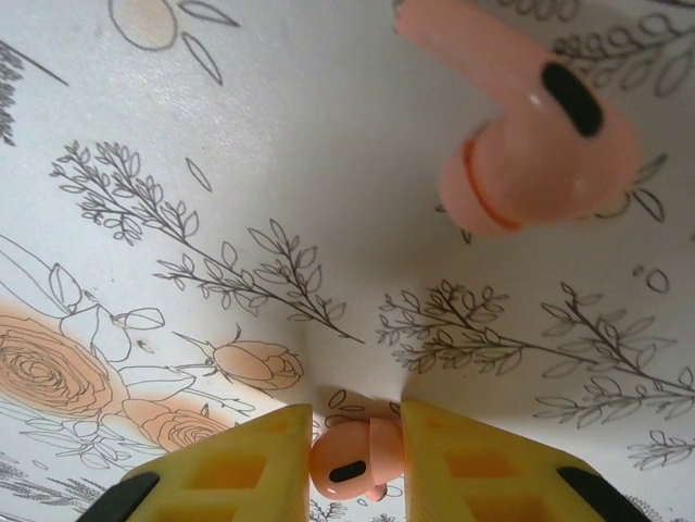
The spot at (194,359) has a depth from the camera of 0.092 meters.
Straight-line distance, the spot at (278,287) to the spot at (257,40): 0.040 meters.
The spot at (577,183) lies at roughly 0.044 meters from the camera.
